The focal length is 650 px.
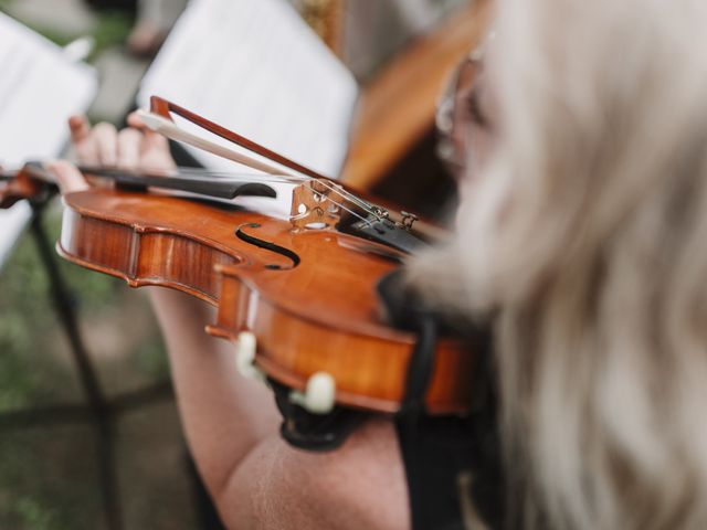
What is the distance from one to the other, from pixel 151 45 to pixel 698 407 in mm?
1676

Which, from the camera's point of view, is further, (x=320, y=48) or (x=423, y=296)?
(x=320, y=48)

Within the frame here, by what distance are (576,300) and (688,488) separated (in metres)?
0.14

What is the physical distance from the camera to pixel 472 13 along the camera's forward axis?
208 cm

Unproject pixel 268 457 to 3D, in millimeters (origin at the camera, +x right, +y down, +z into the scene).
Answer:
(-71, 161, 541)

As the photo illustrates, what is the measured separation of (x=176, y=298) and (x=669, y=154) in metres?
0.51

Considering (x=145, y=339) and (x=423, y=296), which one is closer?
(x=423, y=296)

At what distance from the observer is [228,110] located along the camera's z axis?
2.79 ft

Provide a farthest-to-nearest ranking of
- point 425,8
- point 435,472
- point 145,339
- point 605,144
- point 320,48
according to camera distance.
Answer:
point 425,8 > point 145,339 > point 320,48 > point 435,472 > point 605,144

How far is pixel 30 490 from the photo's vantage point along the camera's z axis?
3.69ft

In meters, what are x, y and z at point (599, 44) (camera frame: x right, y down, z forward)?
(0.13, -0.12, 0.35)

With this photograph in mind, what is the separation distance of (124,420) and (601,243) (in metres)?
1.12

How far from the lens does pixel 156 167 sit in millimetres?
793

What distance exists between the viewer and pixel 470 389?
0.42 m

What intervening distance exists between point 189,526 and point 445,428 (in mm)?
889

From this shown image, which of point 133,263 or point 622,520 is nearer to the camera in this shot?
point 622,520

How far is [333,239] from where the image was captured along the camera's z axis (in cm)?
60

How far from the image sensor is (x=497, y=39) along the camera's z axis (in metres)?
0.39

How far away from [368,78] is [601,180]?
152 cm

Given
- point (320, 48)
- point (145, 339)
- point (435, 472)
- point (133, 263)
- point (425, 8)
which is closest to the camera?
point (435, 472)

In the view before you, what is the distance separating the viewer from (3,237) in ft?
2.57

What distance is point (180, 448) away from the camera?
126 centimetres

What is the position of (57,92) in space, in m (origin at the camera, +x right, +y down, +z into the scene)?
(-0.38, -0.22, 0.82)
